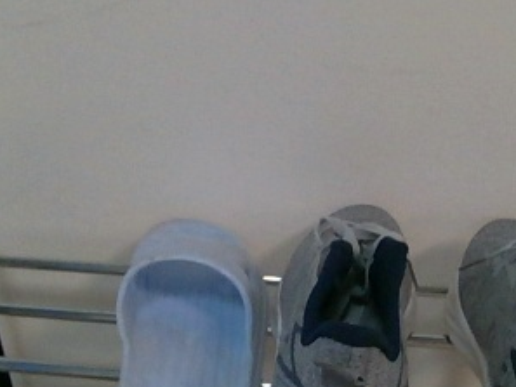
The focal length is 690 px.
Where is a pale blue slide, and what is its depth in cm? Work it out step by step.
Position in the image: (188, 353)
Endpoints: (121, 353), (260, 358)
Span in pixels = √((260 - 121)² + (358 - 353)²) = 139 px
Physical span ≈ 9.3 cm
Depth = focal length · physical span / span in pixels = 690 · 9.3 / 139 = 46.2 cm
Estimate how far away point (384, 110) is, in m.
0.518
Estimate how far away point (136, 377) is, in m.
0.449
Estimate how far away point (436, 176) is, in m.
0.543
